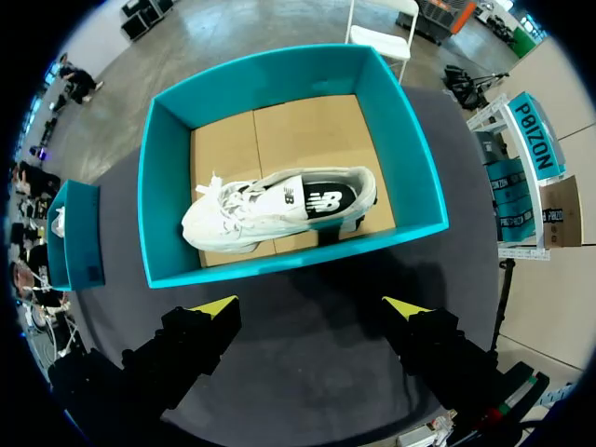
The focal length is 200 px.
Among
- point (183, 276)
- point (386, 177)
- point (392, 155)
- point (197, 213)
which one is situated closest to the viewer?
point (183, 276)

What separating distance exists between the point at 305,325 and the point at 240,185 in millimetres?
252

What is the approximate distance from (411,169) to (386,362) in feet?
1.196

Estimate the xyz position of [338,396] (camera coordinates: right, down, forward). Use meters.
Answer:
(0.060, 0.362, 0.308)

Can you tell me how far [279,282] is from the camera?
1.046 feet

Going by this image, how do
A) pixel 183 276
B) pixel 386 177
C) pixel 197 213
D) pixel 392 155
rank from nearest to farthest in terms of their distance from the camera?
pixel 183 276, pixel 197 213, pixel 392 155, pixel 386 177

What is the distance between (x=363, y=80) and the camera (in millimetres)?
270

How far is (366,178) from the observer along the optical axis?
0.200m

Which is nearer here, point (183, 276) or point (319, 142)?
point (183, 276)

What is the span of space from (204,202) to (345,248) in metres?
0.205

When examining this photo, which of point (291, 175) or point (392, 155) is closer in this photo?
point (291, 175)

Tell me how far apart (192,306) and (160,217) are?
19.5 cm

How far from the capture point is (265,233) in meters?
0.229

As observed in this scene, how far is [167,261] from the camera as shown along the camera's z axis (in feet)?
0.719

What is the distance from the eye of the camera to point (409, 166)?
23.4 cm

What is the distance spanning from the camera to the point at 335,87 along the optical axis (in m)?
0.302

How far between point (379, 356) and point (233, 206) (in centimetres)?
37.5

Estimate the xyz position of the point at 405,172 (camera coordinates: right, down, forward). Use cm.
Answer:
(13.4, -8.0, 24.8)

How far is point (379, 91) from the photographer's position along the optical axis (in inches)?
9.39

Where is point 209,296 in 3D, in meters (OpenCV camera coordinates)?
(-0.190, 0.126, 0.315)

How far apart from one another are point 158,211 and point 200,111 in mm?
203

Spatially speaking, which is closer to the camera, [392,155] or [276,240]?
[392,155]

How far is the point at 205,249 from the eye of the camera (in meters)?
0.268
